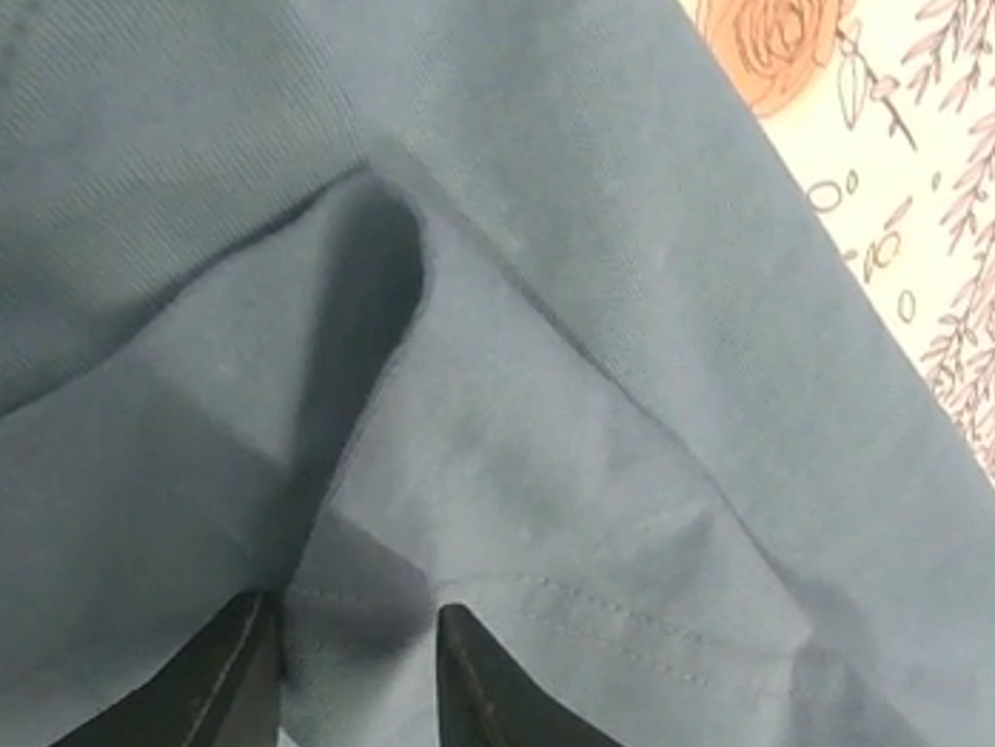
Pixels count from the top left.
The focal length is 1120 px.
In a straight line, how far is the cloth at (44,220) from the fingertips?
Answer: Approximately 2.6 in
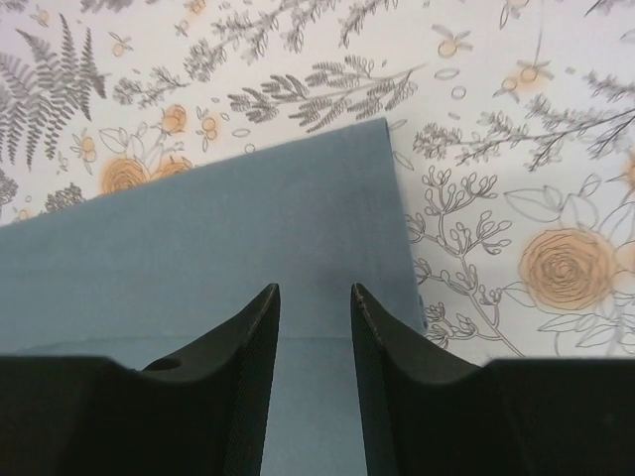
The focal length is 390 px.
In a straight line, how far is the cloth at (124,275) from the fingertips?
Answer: Approximately 6.5 in
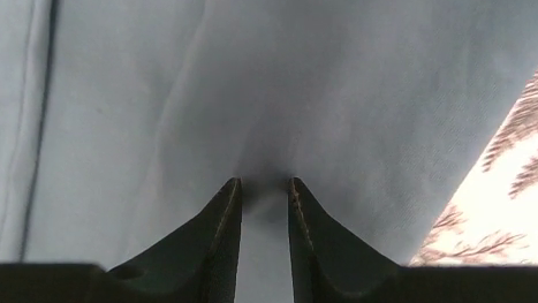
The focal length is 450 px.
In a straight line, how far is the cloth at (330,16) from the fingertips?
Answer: Approximately 2.3 in
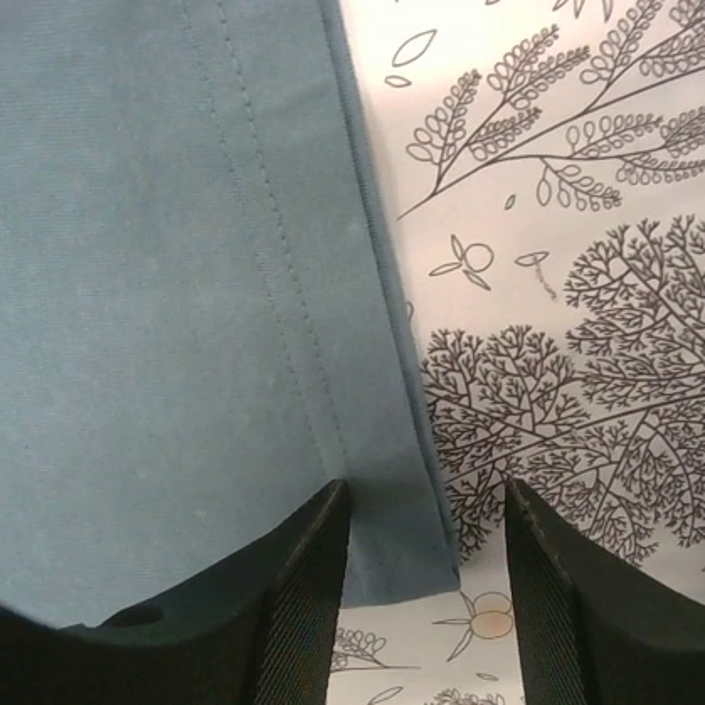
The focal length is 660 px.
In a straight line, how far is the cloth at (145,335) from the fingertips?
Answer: Approximately 2.7 in
